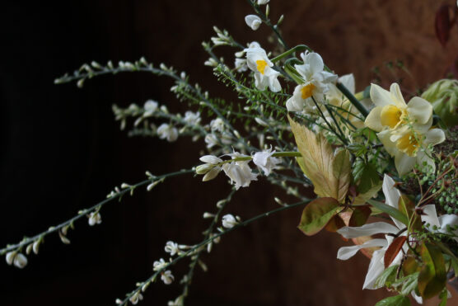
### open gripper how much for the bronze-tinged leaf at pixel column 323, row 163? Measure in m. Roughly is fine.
0.03 metres

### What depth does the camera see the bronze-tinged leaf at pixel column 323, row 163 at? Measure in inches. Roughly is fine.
32 inches

